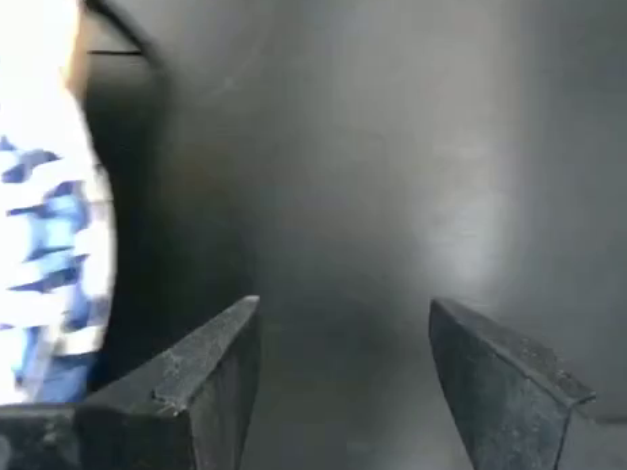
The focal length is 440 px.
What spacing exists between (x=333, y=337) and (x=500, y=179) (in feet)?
0.33

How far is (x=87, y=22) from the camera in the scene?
0.19 meters

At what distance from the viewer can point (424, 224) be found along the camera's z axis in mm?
196

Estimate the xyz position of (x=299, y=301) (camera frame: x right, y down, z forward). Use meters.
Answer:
(-0.006, 0.030, 0.199)

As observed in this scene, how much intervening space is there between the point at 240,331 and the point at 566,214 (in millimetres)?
164

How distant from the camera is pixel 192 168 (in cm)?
21.4

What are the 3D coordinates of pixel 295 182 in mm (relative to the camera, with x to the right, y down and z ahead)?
(-8, -25, 206)

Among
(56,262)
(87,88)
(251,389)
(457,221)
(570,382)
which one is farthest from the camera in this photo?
(87,88)

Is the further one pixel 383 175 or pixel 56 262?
pixel 383 175

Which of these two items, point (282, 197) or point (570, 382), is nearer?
point (570, 382)

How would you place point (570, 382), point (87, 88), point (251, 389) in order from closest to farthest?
point (570, 382)
point (251, 389)
point (87, 88)

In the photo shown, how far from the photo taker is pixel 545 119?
19.4 cm

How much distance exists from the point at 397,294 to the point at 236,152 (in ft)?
0.33

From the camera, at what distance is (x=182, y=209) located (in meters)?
0.21

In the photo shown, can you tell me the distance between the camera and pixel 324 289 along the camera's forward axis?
198 mm

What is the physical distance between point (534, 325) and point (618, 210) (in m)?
0.06

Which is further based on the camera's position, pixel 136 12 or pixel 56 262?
pixel 136 12

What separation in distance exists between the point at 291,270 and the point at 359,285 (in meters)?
0.03

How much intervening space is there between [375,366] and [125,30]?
203 millimetres

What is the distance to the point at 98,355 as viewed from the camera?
0.21 metres

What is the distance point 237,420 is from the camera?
3.31 inches

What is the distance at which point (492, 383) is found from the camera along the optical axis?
0.08 meters

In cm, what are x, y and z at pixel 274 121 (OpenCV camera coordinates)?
(-1.9, -5.5, 21.1)
